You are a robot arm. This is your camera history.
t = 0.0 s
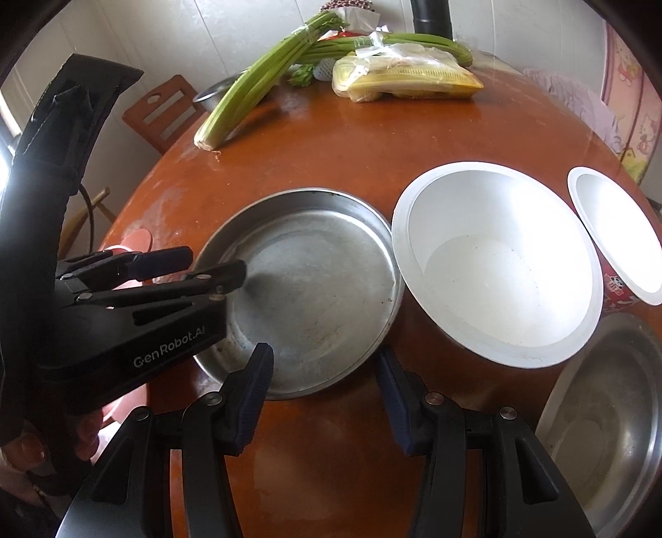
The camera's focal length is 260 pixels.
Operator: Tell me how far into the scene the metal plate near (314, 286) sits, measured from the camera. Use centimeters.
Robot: 15.0
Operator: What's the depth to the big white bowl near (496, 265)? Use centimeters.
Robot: 12.9
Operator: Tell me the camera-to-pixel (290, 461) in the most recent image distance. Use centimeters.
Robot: 10.9
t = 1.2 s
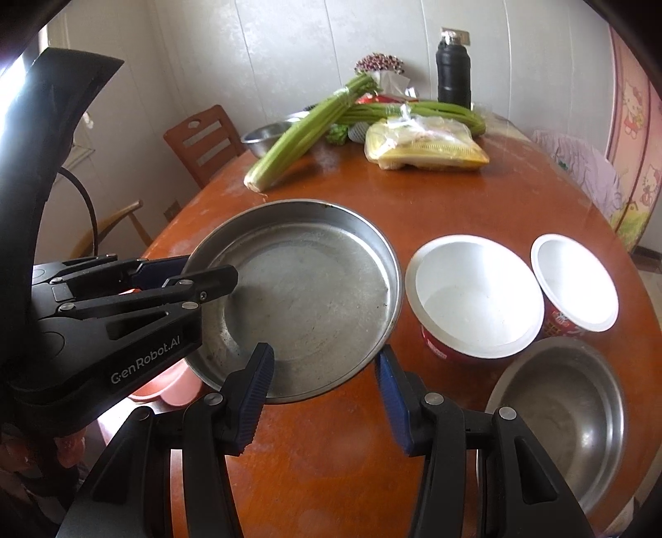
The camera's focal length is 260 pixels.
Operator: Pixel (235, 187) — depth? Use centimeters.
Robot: 45.3
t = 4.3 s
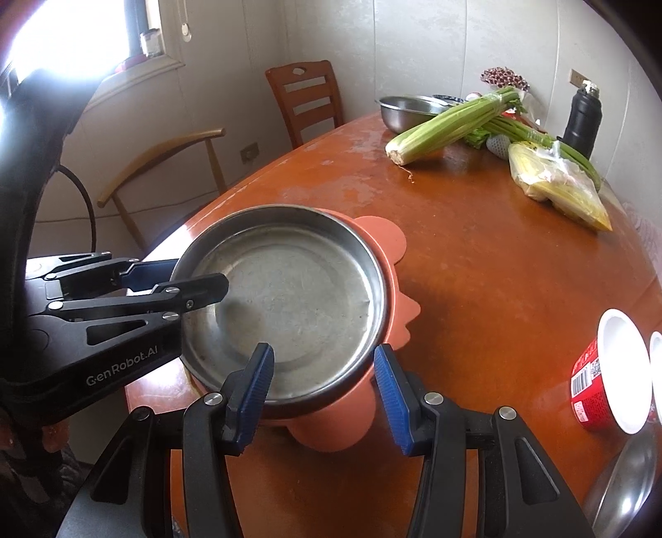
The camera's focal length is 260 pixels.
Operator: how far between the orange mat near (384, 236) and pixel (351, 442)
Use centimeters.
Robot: 12.9
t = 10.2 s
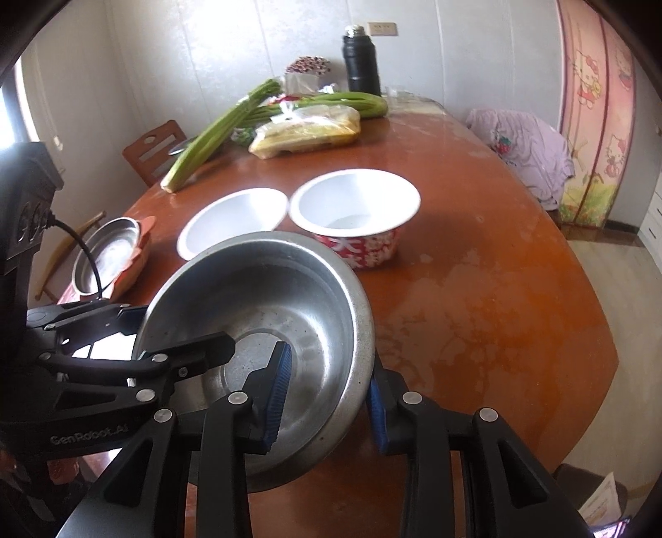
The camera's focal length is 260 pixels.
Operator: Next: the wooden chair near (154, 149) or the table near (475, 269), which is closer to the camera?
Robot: table
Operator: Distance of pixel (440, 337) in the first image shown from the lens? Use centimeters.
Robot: 12.5
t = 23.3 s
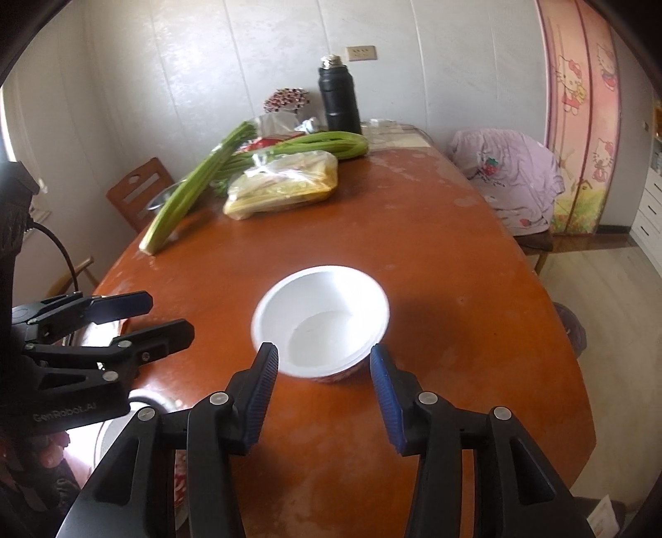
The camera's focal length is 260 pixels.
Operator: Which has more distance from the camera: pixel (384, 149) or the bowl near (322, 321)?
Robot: pixel (384, 149)
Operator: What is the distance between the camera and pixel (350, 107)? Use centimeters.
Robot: 59.1
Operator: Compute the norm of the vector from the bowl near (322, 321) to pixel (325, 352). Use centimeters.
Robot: 3.5
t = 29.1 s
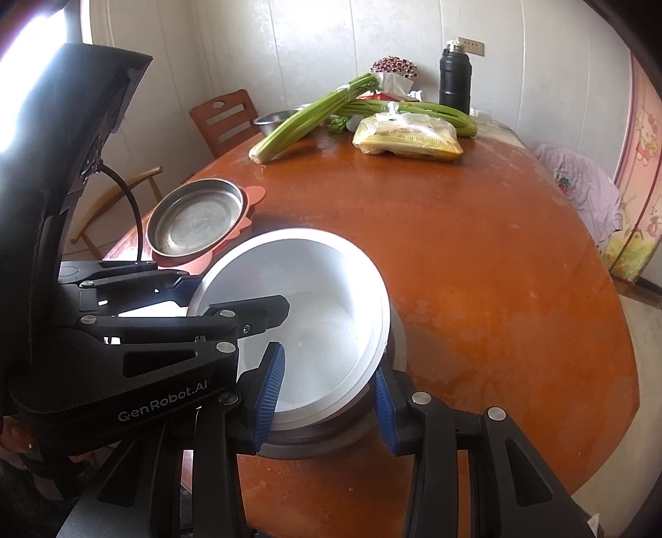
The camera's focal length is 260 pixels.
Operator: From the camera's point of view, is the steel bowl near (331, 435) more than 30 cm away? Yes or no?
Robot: no
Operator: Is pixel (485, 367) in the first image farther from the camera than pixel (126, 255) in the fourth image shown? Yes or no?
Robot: no
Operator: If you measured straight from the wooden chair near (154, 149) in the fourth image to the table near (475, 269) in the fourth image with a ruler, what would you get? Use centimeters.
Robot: 147.0
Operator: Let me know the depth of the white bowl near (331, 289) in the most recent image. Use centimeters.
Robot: 16.0
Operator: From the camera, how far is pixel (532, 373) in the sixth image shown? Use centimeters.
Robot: 15.6
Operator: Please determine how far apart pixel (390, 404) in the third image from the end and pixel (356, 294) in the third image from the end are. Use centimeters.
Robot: 5.3
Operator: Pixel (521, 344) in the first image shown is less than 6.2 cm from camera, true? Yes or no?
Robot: no
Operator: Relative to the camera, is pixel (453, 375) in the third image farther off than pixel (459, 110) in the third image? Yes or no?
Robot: no
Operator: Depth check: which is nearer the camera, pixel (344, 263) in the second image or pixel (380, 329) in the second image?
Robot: pixel (380, 329) in the second image
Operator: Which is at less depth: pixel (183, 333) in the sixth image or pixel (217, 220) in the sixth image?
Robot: pixel (183, 333) in the sixth image
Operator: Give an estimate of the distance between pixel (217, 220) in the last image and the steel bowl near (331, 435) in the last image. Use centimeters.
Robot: 28.7
